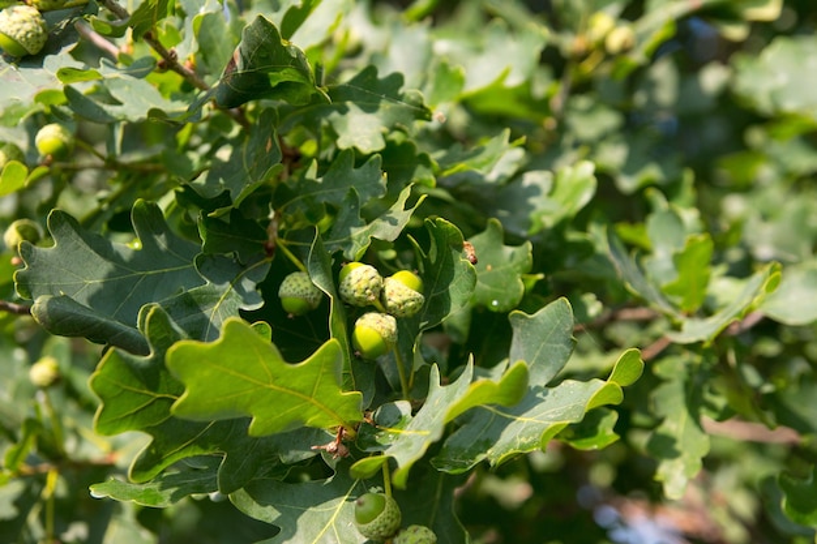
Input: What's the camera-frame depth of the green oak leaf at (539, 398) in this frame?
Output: 19.6 inches
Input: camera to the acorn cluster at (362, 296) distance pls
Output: 19.2 inches
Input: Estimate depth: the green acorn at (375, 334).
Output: 19.0 inches
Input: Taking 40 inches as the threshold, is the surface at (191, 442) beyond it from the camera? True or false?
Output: false
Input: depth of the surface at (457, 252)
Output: 19.8 inches
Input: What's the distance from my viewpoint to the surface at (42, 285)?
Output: 20.1 inches
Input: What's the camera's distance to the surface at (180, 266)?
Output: 21.0 inches
